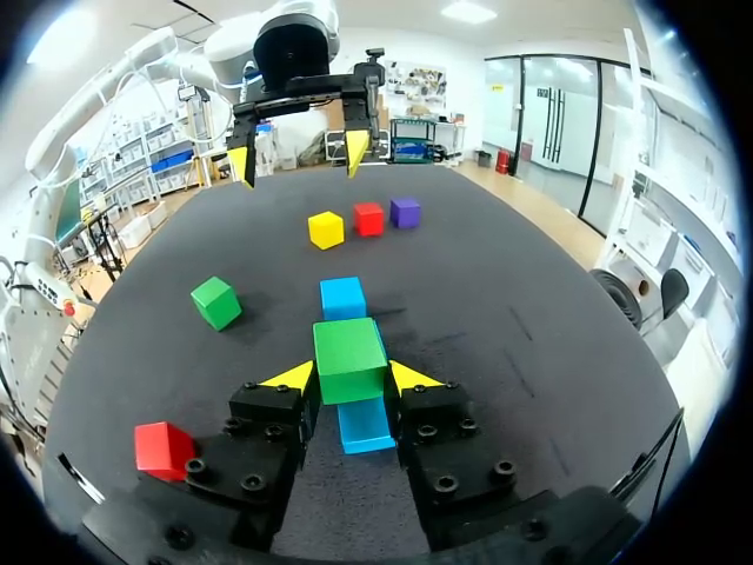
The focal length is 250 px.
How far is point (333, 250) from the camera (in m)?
0.279
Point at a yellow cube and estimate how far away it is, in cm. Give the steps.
Location: (326, 230)
Opposite edges: (308, 230), (344, 230)
Span in the image = 344 - 308 = 36 px
Actual span ≈ 4.1 cm
Distance = focal length · actual span / span in the image = 250 · 4.1 / 36 = 28.5 cm
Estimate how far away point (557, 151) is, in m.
2.554
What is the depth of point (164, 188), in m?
3.368
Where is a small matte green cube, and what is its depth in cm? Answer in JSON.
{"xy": [350, 357], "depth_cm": 10.0}
